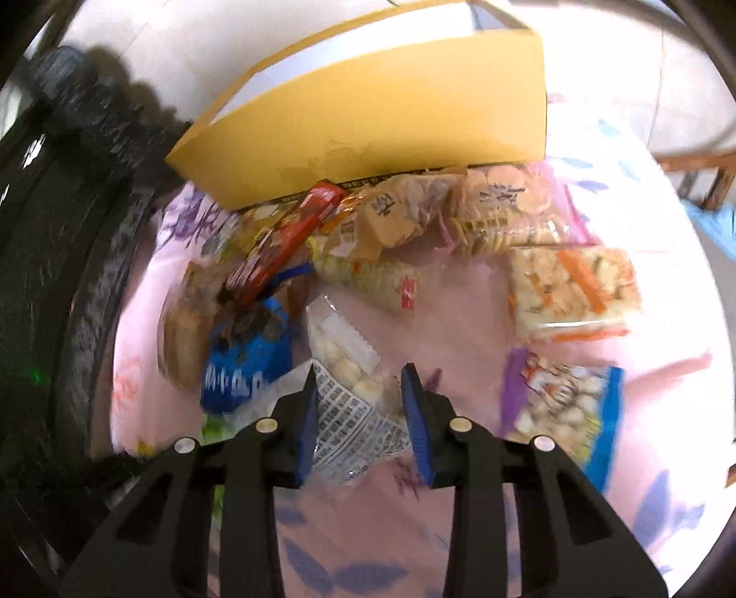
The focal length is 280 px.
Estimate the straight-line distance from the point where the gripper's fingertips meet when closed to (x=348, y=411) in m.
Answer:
0.028

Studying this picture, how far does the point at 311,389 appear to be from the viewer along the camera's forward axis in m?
0.091

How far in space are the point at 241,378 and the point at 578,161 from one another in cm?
30.7

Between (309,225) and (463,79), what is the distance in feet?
0.477

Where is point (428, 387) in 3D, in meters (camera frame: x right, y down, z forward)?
(0.037, 0.050, 0.157)

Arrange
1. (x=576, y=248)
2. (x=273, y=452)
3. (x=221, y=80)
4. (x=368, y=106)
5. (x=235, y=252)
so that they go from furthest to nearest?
(x=221, y=80), (x=235, y=252), (x=368, y=106), (x=576, y=248), (x=273, y=452)

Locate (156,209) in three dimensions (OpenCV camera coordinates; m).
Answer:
(-0.403, -0.177, 0.416)

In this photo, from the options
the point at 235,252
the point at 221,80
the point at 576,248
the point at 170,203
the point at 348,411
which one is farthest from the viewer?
the point at 170,203

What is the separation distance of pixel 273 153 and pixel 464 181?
0.496 ft

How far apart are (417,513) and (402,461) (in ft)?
0.115

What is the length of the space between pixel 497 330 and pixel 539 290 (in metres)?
0.038

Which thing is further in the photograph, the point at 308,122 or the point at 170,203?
the point at 170,203

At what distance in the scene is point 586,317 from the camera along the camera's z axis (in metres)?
0.112

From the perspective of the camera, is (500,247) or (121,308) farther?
(121,308)

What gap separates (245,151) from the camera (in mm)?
200

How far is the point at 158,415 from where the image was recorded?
0.241m

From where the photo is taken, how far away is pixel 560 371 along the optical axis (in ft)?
0.423

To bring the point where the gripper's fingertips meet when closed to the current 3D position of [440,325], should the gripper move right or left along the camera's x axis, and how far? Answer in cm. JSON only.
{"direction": "right", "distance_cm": 4.5}

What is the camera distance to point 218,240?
25.1 centimetres

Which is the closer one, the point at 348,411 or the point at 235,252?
the point at 348,411

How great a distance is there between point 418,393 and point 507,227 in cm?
12.2

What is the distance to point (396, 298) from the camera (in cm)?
17.7

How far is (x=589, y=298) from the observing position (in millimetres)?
112

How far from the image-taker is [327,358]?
0.103m

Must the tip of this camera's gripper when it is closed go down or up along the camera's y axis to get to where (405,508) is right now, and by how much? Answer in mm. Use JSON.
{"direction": "down", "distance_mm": 84}

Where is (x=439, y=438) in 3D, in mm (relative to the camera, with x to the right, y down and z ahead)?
(21, 39, 71)

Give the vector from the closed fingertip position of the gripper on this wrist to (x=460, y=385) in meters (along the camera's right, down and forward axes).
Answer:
(0.054, 0.012, 0.021)
